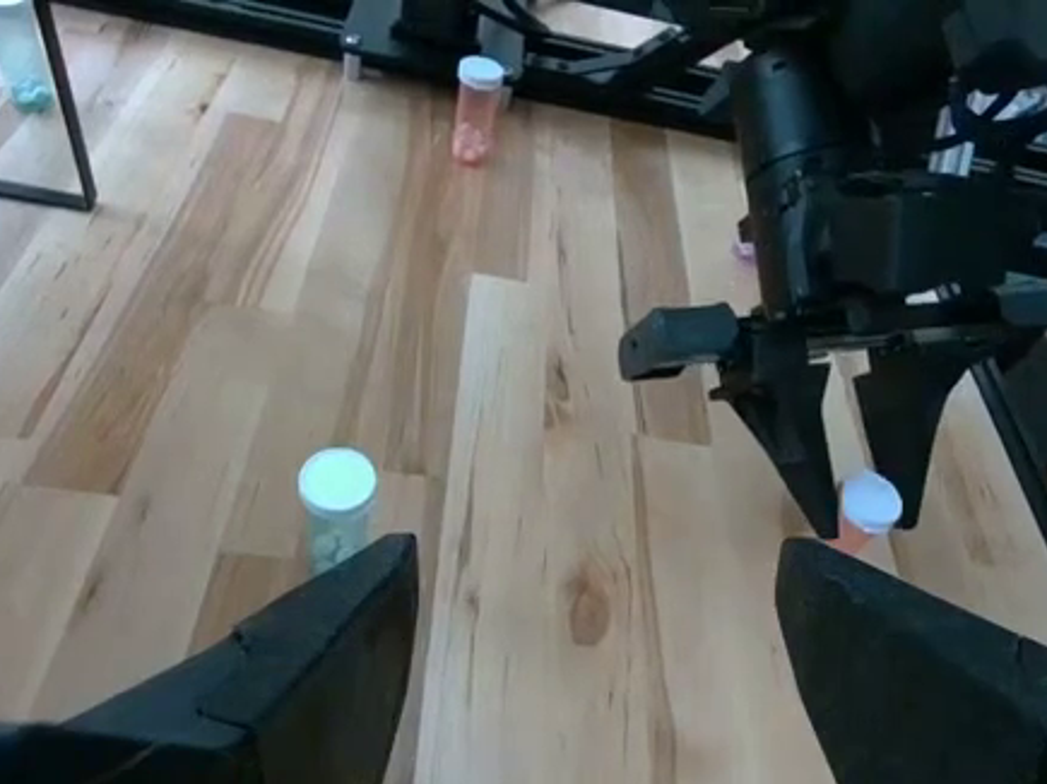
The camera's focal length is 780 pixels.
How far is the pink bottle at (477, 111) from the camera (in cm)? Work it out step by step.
Physical size ≈ 6.4 cm
Edges: (474, 165), (482, 57)
Size in pixels = √((482 − 474)² + (165 − 57)²) = 108 px
Depth = focal length × physical size ÷ size in pixels = 780 × 6.4 ÷ 108 = 46.2 cm
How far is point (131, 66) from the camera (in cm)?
49.6
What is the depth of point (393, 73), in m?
0.548
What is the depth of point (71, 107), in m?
0.371
